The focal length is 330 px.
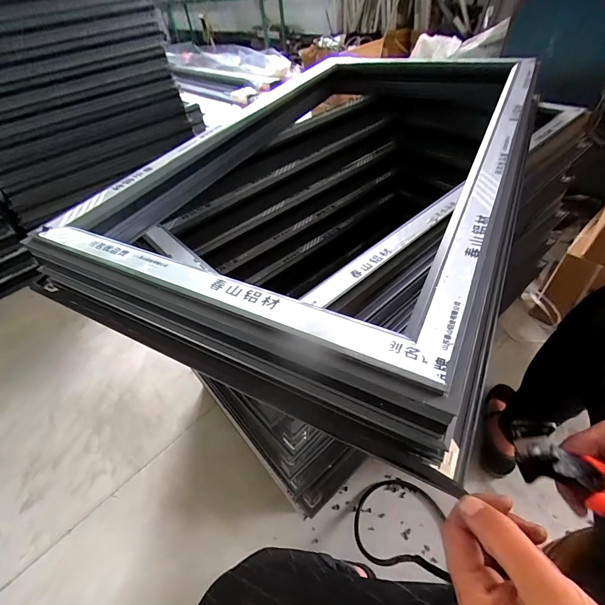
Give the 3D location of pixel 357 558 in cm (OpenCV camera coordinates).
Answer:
(11.8, 54.8, 70.5)

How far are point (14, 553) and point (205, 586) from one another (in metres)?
0.47

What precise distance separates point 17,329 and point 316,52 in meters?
2.46

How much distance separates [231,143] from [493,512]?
676mm

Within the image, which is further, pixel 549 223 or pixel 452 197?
pixel 549 223

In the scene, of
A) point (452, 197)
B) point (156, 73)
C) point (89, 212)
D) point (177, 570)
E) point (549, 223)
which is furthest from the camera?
point (156, 73)

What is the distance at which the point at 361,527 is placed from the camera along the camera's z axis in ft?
2.46

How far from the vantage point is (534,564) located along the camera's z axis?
0.603 feet

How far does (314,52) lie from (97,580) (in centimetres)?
292.2

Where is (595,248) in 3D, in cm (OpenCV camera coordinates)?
(76.7, -14.2, 86.2)

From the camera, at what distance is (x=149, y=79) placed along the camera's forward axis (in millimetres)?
1489

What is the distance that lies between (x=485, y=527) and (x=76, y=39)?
6.941ft

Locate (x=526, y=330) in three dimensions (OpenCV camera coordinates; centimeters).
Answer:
(72.1, 9.1, 106.1)

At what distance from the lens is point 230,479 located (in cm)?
84.1

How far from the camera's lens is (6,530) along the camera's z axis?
805mm

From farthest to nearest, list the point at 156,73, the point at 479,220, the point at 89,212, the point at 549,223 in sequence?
the point at 156,73 → the point at 549,223 → the point at 89,212 → the point at 479,220

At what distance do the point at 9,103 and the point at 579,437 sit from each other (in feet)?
7.22

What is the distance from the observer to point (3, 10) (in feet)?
4.40

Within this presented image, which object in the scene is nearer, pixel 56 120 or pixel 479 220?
pixel 479 220

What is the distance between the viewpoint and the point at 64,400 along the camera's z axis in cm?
106.6

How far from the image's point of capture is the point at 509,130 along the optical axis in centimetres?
46.1

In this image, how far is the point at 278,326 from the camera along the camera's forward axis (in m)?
0.26

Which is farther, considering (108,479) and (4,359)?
(4,359)
